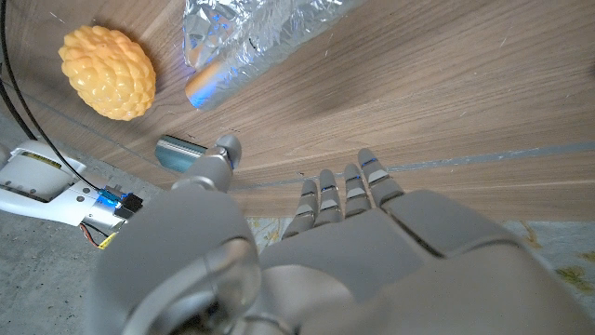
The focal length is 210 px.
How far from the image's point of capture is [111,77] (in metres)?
0.229

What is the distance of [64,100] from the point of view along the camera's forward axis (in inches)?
16.59

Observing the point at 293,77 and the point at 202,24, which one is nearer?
the point at 202,24

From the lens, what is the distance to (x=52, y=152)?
29.5 centimetres

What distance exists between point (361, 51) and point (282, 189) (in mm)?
408

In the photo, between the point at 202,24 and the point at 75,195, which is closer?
the point at 202,24

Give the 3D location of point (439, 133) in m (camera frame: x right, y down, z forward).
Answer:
(0.205, -0.050, 0.290)

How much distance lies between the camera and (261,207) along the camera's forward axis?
0.758 meters

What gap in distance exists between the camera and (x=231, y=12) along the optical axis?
20.7cm

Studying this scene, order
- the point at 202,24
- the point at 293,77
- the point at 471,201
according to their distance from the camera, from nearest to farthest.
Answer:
the point at 202,24 < the point at 293,77 < the point at 471,201

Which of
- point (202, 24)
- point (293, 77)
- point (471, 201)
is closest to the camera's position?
point (202, 24)

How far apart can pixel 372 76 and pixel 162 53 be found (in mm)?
269

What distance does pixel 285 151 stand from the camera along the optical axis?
0.409 m

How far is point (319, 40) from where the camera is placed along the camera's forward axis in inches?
8.54

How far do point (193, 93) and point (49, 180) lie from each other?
232 mm

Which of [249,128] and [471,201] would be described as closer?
[249,128]

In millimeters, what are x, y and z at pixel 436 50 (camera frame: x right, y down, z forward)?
(140, -109, 202)

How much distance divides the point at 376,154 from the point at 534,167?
22.1 cm

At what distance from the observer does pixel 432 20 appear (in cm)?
18.2

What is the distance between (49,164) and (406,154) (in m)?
0.527

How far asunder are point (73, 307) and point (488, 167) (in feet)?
3.530

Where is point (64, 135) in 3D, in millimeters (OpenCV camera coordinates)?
(-635, -95, 575)

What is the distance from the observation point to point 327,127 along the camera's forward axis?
32.5 cm
